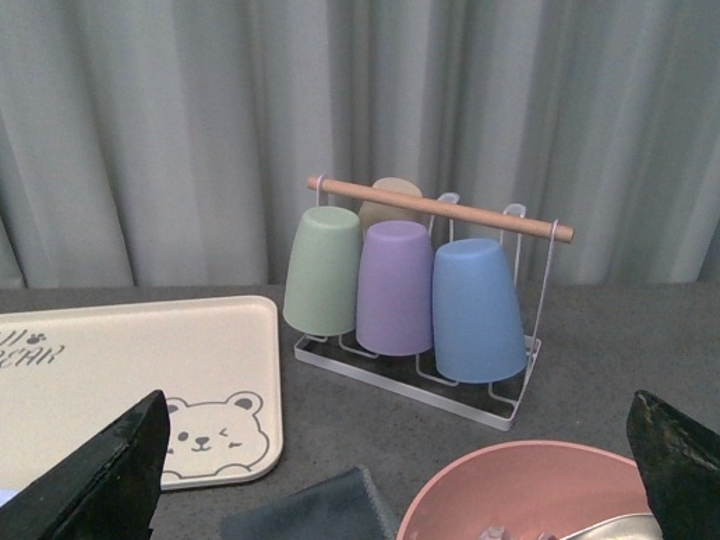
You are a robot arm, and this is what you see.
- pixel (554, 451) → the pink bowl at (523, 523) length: 2.2 inches
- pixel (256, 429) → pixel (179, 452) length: 2.6 inches
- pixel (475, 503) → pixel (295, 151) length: 17.2 inches
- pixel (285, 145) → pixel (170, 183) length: 5.5 inches
